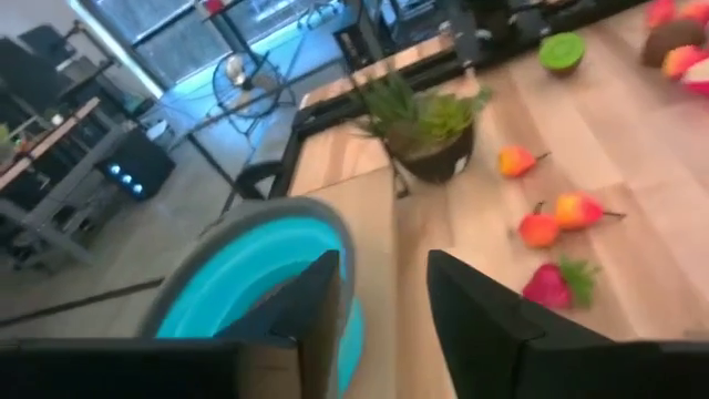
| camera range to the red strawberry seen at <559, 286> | 26 cm |
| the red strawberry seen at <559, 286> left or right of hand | Right |
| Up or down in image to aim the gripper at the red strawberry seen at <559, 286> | Down |
